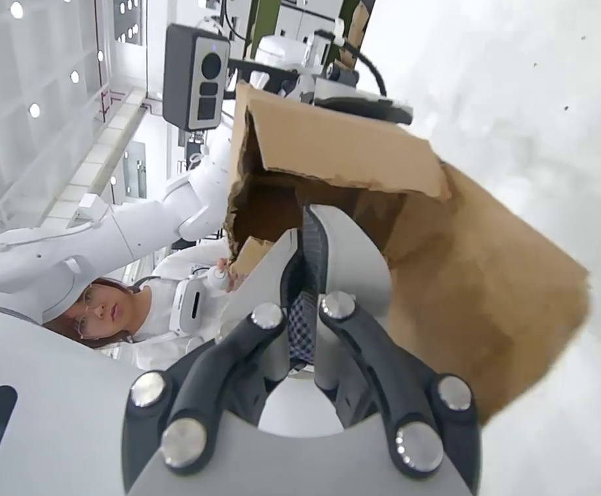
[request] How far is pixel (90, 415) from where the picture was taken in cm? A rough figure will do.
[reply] 35
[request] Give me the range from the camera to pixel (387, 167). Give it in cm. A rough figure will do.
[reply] 13
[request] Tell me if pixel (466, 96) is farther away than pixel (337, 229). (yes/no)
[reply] yes
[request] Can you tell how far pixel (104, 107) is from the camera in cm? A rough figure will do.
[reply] 587
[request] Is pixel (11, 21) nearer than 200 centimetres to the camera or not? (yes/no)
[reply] no
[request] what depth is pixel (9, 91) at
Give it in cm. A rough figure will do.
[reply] 387
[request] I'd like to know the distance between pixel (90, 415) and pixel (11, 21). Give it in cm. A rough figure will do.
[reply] 564
